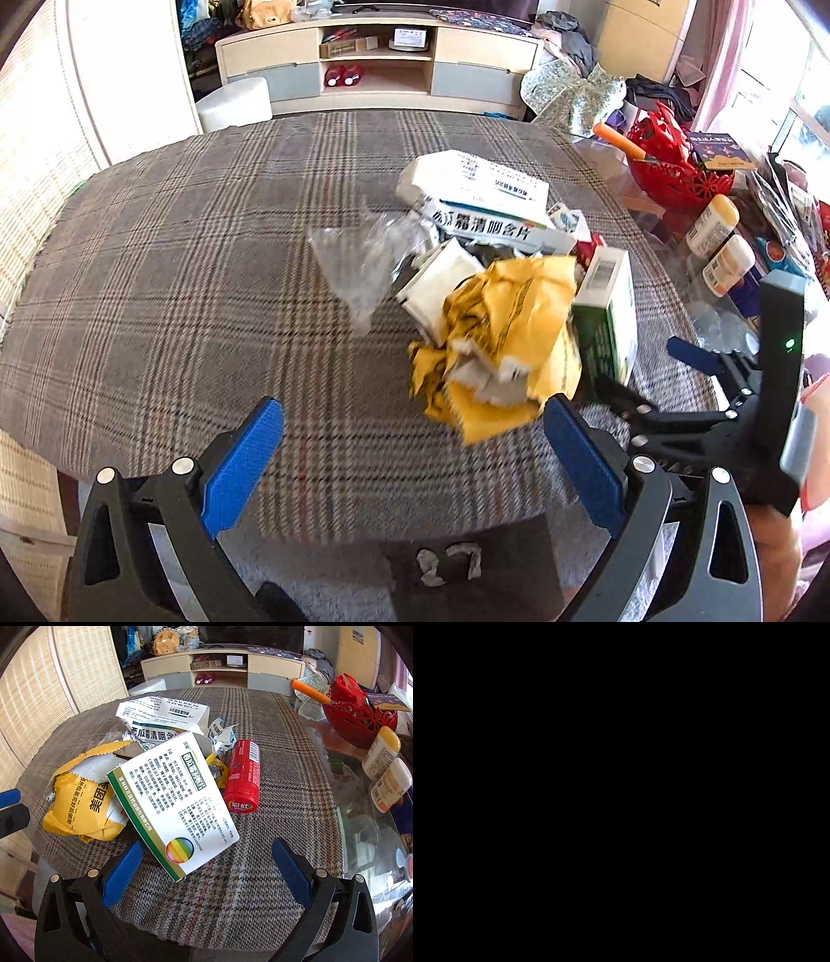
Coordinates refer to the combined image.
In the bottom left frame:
The real width of the white medicine box at (181, 801) is roughly 6.6 cm.
The estimated distance from the red cylindrical bottle at (242, 776) to the plaid tablecloth at (271, 734) is 13.6 cm.
Seen from the camera, of the torn white carton at (160, 716) and the red cylindrical bottle at (242, 776) the further one is the torn white carton.
